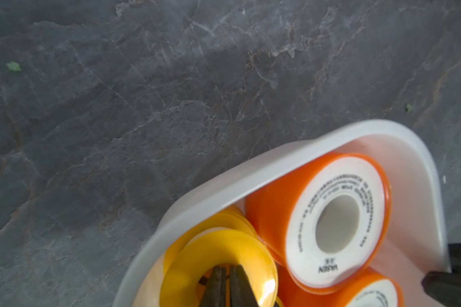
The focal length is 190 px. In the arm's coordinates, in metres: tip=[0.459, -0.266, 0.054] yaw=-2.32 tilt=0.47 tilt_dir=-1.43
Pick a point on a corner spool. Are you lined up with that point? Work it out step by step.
Corner spool: pixel (185, 276)
Going straight down, the gripper lands at: (227, 273)
Gap right in the picture ≈ -0.021 m
Gap up in the picture ≈ 0.004 m
Picture right, in the arm's axes = (cos(yaw), sin(yaw)) = (cos(-2.32), sin(-2.32)) = (-0.681, -0.732)
Picture up, in the arm's axes = (-sin(yaw), cos(yaw)) = (0.732, -0.681)
Move = gap right * picture right + gap up * picture up = -0.021 * (-0.681, -0.732) + 0.004 * (0.732, -0.681) = (0.017, 0.013) m
Target = tip + move = (0.459, -0.266) + (0.017, 0.013) = (0.476, -0.253) m
Distance to move = sqrt(0.017^2 + 0.013^2) = 0.021 m
Lined up (within 0.02 m)? 0.021 >= 0.02, so no
